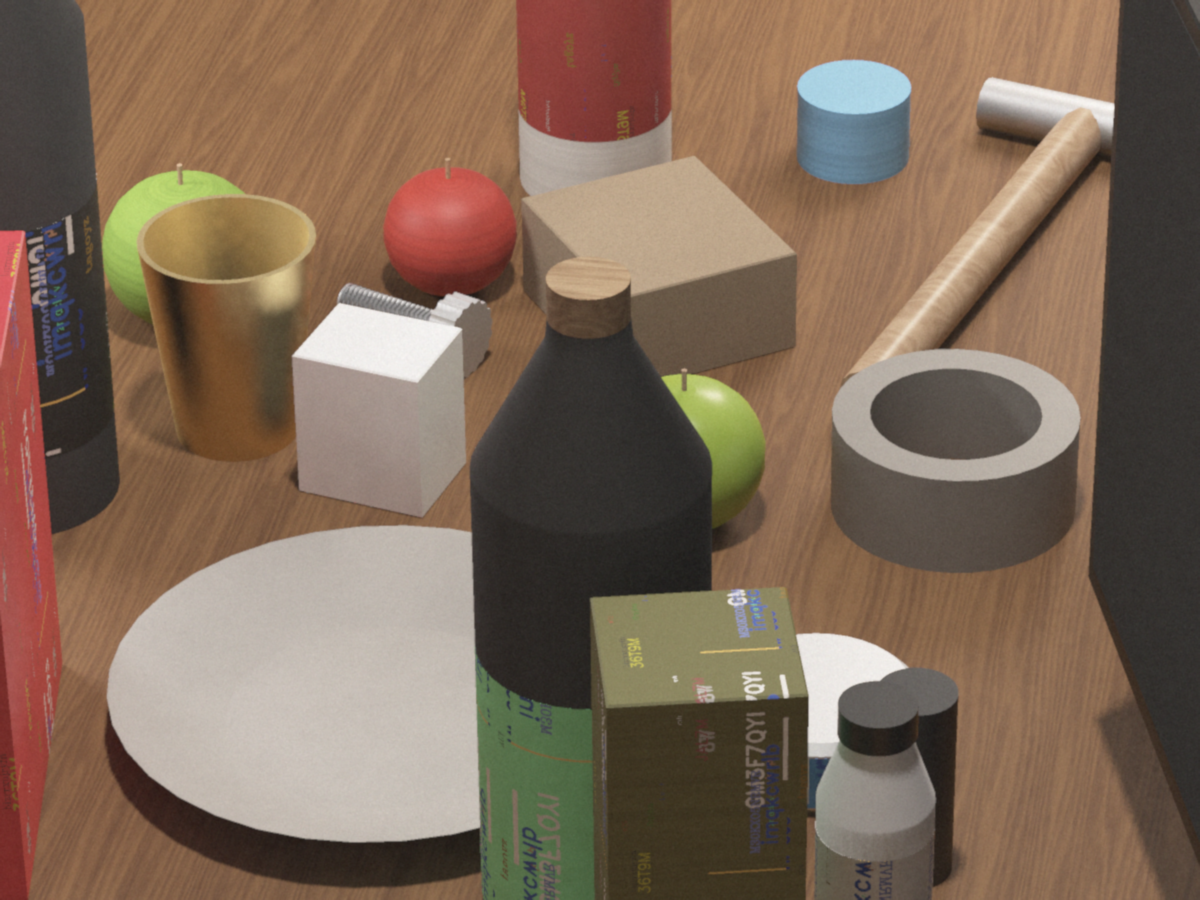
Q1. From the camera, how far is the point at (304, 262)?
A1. 2.10 m

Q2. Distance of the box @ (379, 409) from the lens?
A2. 2.08 m

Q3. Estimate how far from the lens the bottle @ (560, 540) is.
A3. 1.68 m

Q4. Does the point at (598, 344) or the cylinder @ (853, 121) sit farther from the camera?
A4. the cylinder @ (853, 121)

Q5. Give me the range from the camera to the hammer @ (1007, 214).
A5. 2.28 m

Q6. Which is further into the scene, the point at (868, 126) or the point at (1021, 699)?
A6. the point at (868, 126)

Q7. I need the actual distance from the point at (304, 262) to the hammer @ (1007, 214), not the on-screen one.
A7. 0.37 m

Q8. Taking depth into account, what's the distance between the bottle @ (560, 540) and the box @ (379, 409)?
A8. 0.42 m

